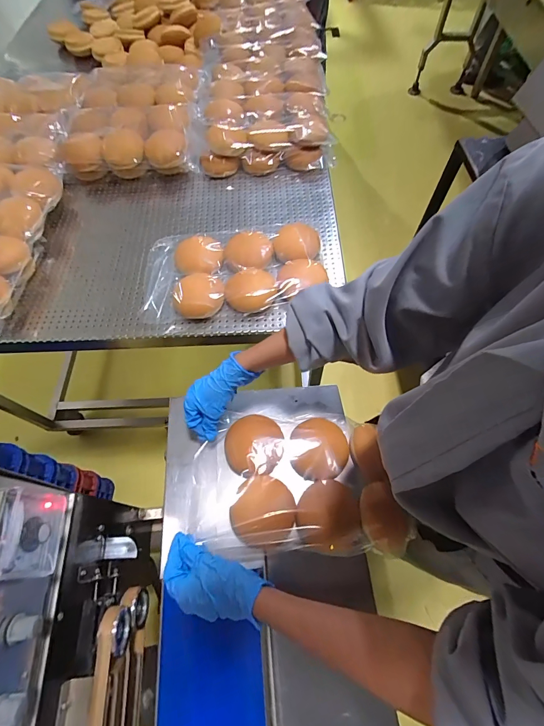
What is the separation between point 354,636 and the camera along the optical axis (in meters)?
0.317

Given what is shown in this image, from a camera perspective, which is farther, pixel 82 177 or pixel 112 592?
pixel 82 177

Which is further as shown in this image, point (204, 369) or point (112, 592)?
point (204, 369)

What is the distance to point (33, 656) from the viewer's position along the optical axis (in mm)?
333

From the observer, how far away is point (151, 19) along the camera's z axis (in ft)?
3.674

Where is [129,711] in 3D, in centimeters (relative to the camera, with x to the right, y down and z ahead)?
(-17.3, 42.1, 41.0)

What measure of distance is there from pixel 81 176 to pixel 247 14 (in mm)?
771

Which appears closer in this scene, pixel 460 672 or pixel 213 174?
pixel 460 672

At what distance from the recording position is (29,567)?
33.5 centimetres

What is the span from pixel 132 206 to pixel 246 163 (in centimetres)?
29.4

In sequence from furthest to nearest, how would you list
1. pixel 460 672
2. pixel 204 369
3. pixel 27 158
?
pixel 204 369 > pixel 27 158 > pixel 460 672

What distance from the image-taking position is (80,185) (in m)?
0.820

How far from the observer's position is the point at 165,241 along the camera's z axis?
0.679 metres

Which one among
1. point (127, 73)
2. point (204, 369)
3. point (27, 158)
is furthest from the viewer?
point (204, 369)

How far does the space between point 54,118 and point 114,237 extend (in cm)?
37.7

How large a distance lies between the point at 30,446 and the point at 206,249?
49.59 inches

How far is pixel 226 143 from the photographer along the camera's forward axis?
777mm

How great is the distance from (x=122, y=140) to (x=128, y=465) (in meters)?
1.184

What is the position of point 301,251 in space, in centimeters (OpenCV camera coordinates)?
(5.9, -22.2, 67.7)

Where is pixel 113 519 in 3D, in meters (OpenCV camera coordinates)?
(-0.279, 0.275, 0.598)

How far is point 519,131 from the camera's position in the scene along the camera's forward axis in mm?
792

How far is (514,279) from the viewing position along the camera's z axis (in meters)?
0.284

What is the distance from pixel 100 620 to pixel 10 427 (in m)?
1.344
